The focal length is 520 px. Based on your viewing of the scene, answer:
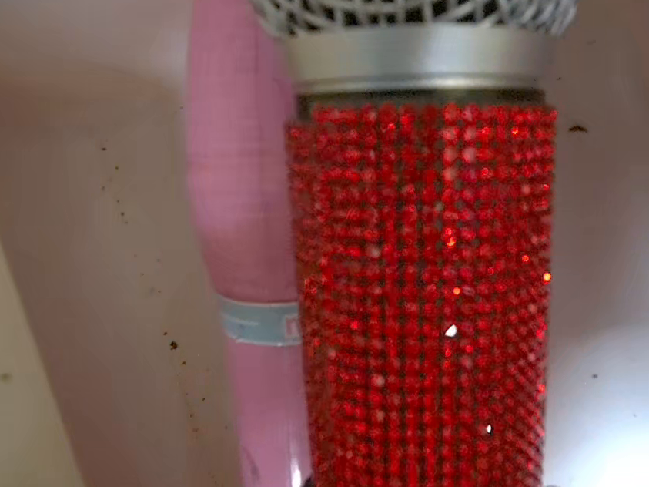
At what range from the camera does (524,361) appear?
0.216 ft

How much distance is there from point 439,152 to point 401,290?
1.6 centimetres

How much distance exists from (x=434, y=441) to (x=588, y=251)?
0.267 feet

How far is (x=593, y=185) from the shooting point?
0.395ft

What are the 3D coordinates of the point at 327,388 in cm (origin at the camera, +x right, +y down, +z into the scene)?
(0.1, 1.8, 7.2)

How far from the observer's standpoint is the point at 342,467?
2.84 inches

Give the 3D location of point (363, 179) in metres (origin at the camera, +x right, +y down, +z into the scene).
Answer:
(0.005, -0.007, 0.062)

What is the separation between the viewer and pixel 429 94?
2.32 inches

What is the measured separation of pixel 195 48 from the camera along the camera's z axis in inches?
4.02

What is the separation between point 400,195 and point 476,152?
0.033 feet

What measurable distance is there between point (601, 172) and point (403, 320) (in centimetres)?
8.5

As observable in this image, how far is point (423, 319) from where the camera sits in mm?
63

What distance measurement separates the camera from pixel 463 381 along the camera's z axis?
64mm

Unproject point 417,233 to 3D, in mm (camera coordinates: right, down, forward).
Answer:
(12, -1, 61)

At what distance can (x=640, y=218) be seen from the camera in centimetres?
11.5

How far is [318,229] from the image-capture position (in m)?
0.068

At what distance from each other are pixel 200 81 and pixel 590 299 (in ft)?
0.337
